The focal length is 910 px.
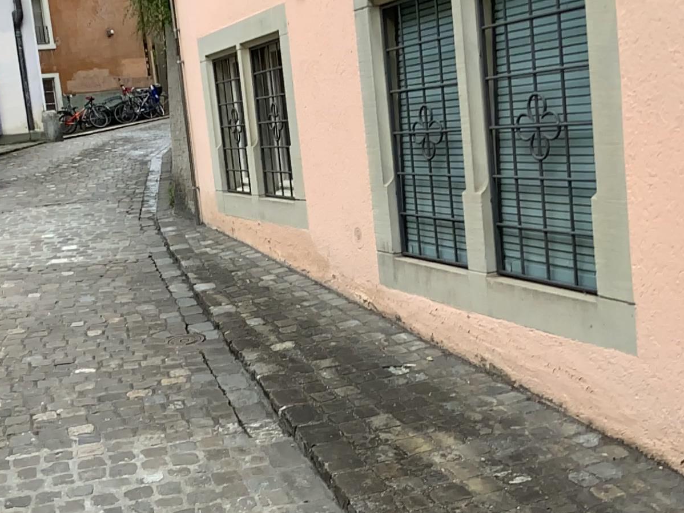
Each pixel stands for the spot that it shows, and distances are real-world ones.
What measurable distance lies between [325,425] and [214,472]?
1.36ft

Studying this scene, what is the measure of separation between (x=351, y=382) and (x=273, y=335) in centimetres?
68

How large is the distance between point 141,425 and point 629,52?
6.73 feet

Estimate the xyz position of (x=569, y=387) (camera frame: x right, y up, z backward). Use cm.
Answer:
(75, -43, -311)

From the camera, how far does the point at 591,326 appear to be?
298cm

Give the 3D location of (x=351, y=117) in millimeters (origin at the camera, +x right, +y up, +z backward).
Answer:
(42, 643, -4194)

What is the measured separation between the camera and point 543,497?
2564 millimetres

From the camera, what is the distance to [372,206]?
414cm

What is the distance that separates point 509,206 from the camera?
132 inches

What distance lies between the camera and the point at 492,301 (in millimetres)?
3456

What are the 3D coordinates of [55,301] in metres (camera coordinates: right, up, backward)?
(-1.56, -0.25, -4.87)

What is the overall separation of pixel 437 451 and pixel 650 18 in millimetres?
1400

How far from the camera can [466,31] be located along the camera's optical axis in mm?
3305

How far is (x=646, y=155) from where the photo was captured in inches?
102

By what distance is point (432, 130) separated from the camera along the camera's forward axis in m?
3.76

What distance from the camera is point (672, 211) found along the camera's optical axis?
256cm
